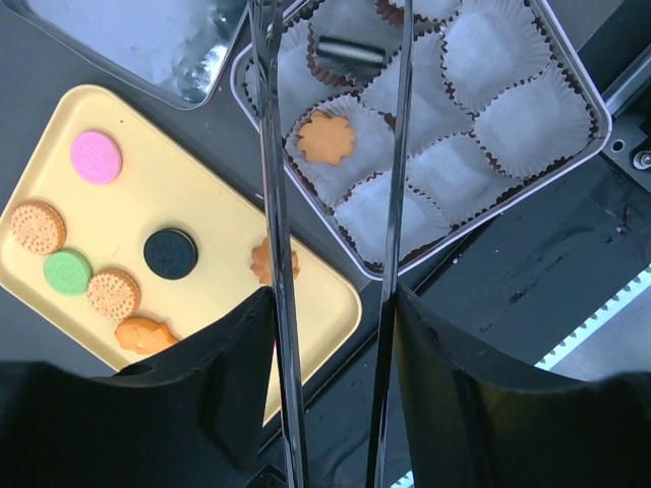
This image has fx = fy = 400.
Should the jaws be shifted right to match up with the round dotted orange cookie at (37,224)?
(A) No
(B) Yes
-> (A)
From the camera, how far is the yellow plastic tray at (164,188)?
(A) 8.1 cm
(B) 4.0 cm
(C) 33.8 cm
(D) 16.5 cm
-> (C)
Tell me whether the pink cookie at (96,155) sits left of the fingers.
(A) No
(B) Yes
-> (B)
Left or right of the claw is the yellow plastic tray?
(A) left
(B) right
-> (A)
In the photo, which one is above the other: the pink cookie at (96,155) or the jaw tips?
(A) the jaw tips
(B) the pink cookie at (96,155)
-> (B)
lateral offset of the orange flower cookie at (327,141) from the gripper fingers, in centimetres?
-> Left 0.5 cm
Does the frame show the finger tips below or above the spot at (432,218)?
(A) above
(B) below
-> (B)
